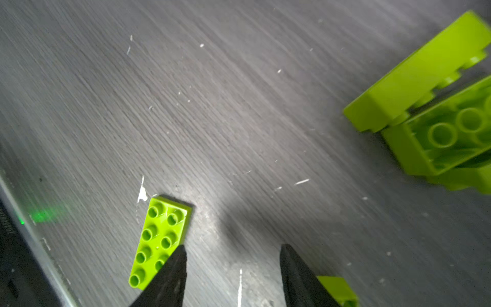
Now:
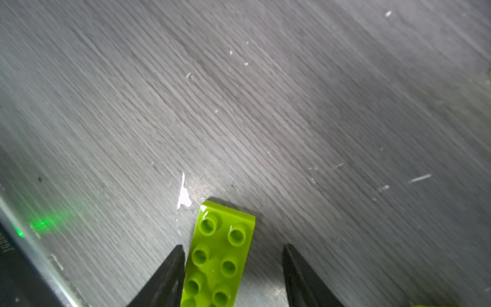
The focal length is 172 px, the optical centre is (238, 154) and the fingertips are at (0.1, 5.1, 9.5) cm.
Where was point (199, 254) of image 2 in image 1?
[146, 233]
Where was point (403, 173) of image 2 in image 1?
[291, 178]
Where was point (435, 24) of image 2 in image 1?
[307, 78]
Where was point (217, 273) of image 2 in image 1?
[158, 247]
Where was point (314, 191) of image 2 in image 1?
[231, 190]
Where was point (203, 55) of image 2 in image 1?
[161, 94]
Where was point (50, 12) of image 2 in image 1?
[61, 62]
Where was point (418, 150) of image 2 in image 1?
[300, 162]
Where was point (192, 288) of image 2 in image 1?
[140, 259]
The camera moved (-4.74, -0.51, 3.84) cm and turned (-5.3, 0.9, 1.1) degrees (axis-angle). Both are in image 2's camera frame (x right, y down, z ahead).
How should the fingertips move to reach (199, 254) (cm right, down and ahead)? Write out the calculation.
Match in image 1: (146, 233)
Lens distortion: small
With the camera's turn undone = (146, 233) rotated by (5.3, -0.9, -1.1) degrees = (147, 217)
Disparity in x = 147 - 199 = -52 px
Pixels from centre = 147 - 238 = -91 px
Depth = (focal length · move right - pixels from centre · move ahead) / disparity = (172 · (-4.74) - (-91) · 3.84) / (-52) = (-815.28 - (-349.44)) / (-52) = -465.84 / (-52) = 9.0 cm
Right of the camera ≈ -2.0 cm
Down from the camera ≈ 4.9 cm
Offset = (right, down, depth) - fingertips = (-2.0, 4.9, 9.0) - (0.1, 5.1, 9.5) = (-2.1, -0.2, -0.5) cm
Would closing now pinch that exact spot? maybe
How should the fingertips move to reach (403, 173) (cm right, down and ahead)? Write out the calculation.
Match in image 1: (291, 178)
Lens distortion: small
With the camera's turn undone = (291, 178) rotated by (5.3, -0.9, -1.1) degrees = (288, 161)
Disparity in x = 288 - 403 = -115 px
Pixels from centre = 288 - 238 = 50 px
Depth = (focal length · move right - pixels from centre · move ahead) / disparity = (172 · (-4.74) - 50 · 3.84) / (-115) = (-815.28 - 192) / (-115) = -1007.28 / (-115) = 8.8 cm
Right of the camera = (x - centre x) · depth / focal length = (403 - 238) · 8.8 / 172 = 8.4 cm
Down from the camera = (y - centre y) · depth / focal length = (173 - 154) · 8.8 / 172 = 1.0 cm
Offset = (right, down, depth) - fingertips = (8.4, 1.0, 8.8) - (0.1, 5.1, 9.5) = (8.3, -4.1, -0.7) cm
Would closing now pinch that exact spot? no
